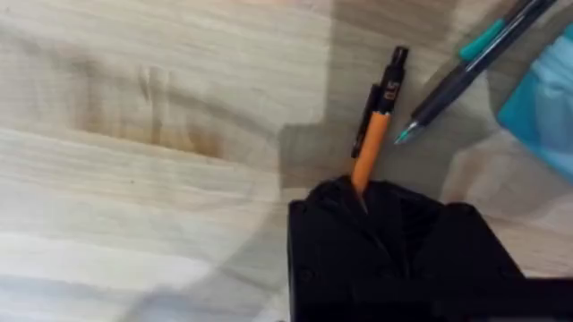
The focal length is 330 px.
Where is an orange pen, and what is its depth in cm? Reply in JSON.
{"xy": [385, 92], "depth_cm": 16.9}
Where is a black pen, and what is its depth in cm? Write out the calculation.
Position in the image: (482, 52)
Opposite edges: (460, 56), (478, 75)
Span in the image = sqrt((478 - 460)^2 + (75 - 56)^2) = 26 px
Real span: about 1.3 cm
Distance from the camera = focal length * real span / span in the image = 330 * 1.3 / 26 = 16.5 cm
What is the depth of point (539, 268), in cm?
26.7
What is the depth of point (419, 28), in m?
0.16
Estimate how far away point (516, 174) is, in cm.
21.1
